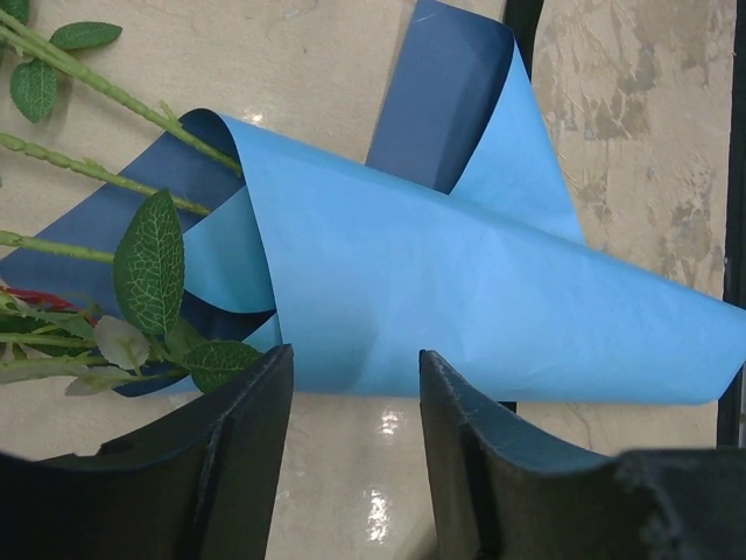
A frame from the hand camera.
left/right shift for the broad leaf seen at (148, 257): 7 centimetres left.
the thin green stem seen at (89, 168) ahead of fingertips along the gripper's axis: 10 centimetres.
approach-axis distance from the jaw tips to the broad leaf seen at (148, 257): 3 centimetres.
